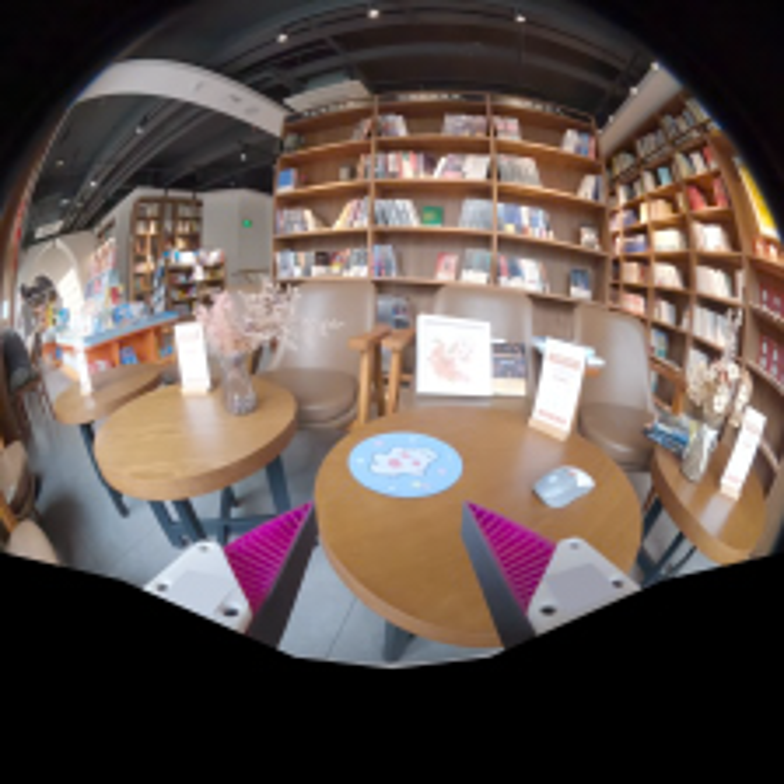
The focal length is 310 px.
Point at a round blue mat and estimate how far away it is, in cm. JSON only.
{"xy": [407, 463], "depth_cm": 54.4}
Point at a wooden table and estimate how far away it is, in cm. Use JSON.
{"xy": [334, 526], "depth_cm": 39.0}
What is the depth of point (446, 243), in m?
2.149
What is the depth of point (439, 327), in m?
1.121
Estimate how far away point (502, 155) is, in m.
1.524
